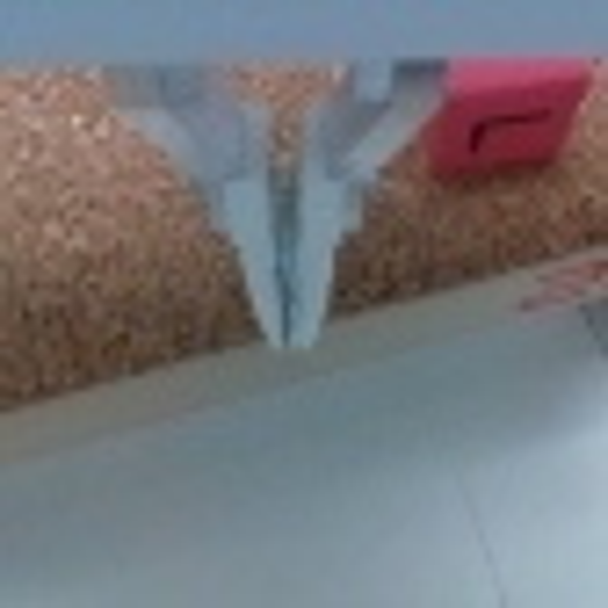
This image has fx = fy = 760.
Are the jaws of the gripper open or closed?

Closed, or nearly closed

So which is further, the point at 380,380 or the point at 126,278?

the point at 380,380

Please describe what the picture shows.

The picture shows a grey gripper over a brown, cork-like surface with a pale edge, with a pinkish-red block at the upper right and a light grey surface below.

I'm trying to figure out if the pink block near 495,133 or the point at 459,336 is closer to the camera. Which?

the pink block near 495,133

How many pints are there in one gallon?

Eight pints

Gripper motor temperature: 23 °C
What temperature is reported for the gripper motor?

23 °C

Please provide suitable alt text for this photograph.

A robotic gripper is positioned above a speckled brown surface near a block with a black mark.

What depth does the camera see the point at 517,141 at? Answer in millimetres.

approximately 204 millimeters

